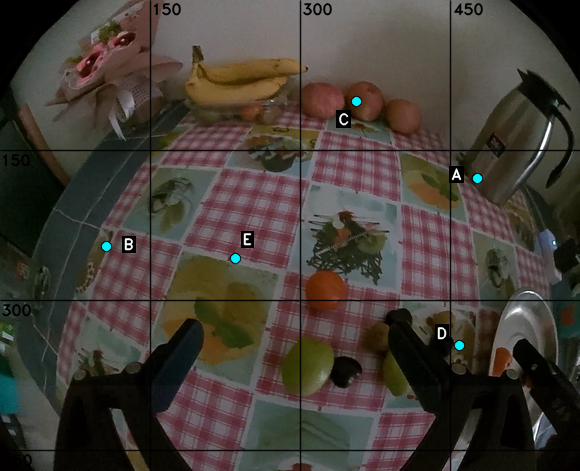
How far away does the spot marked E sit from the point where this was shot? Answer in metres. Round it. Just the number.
0.23
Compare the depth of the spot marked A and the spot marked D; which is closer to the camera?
spot marked D
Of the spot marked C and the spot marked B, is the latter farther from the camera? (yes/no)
No
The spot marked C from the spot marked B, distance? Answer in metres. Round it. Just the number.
0.48
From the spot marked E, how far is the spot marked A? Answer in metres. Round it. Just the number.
0.43
